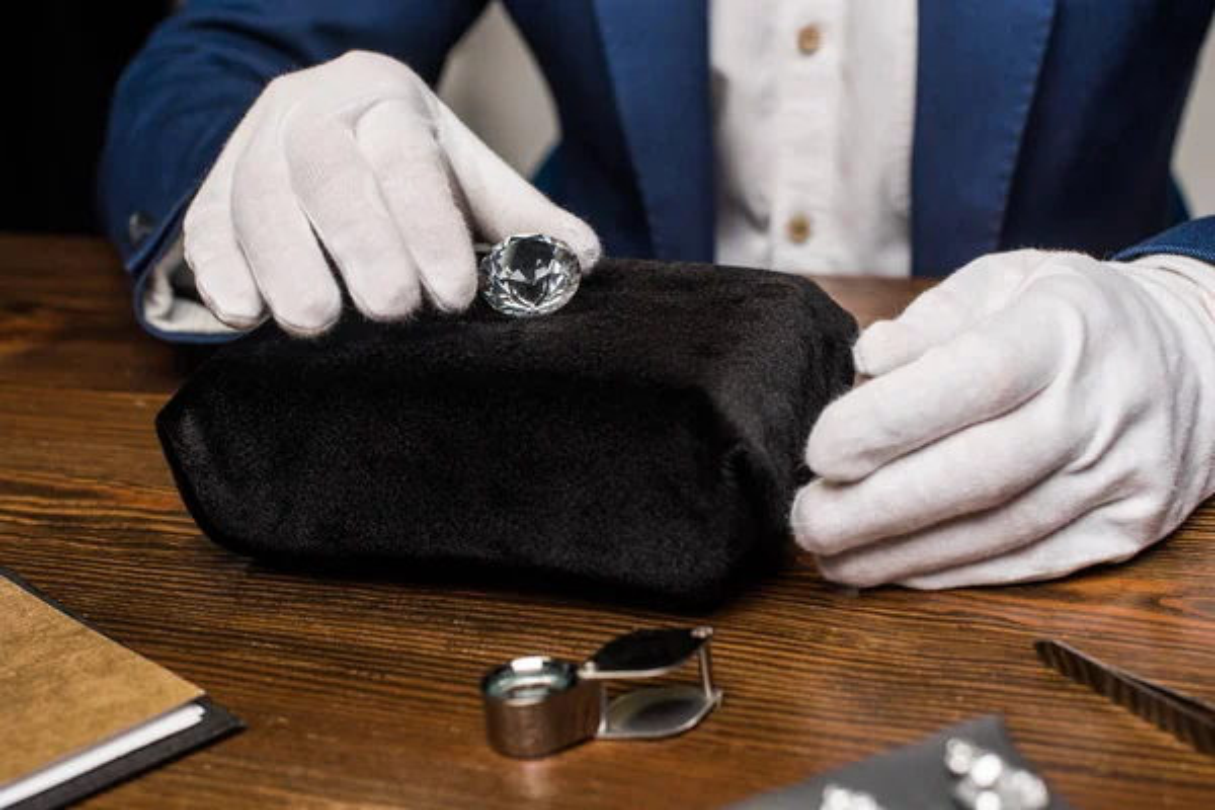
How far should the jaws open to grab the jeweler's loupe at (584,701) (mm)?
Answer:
~22 mm
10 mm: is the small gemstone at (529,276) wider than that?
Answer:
yes
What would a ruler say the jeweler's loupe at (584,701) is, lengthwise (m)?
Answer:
~0.062 m
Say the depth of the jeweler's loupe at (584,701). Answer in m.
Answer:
~0.558 m
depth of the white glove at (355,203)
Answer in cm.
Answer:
~68.5 cm
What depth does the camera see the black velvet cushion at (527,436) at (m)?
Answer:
~0.614 m
